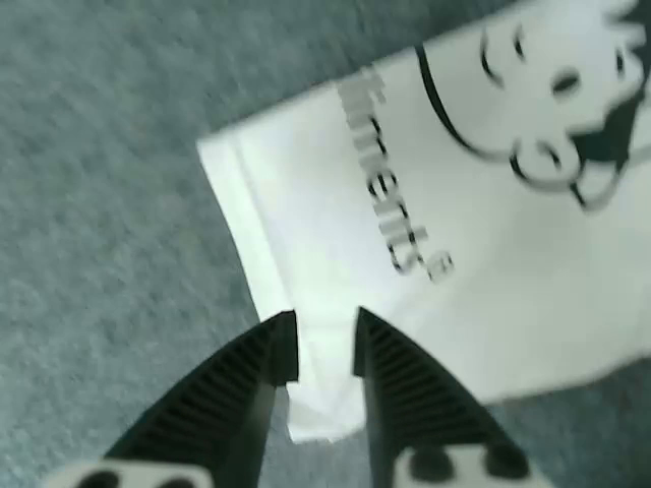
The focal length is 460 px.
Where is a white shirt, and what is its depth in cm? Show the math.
Position in the image: (488, 255)
Endpoints: (409, 49), (522, 395)
Size in pixels = √((522 − 409)² + (395 − 49)²) = 364 px
Actual size ≈ 15.9 cm
Depth = focal length × actual size / size in pixels = 460 × 15.9 / 364 = 20.1 cm
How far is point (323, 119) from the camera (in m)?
0.21
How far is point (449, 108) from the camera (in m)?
0.20
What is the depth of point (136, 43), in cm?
21.6
